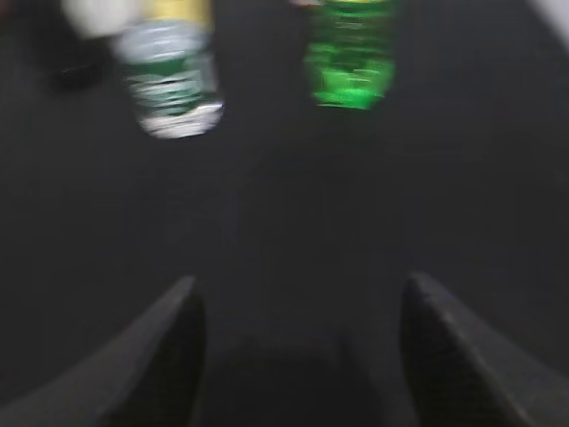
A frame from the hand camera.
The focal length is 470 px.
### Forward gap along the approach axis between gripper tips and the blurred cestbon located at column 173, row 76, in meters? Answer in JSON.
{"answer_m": 0.247}

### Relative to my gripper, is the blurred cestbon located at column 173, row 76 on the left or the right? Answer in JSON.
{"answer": "left"}

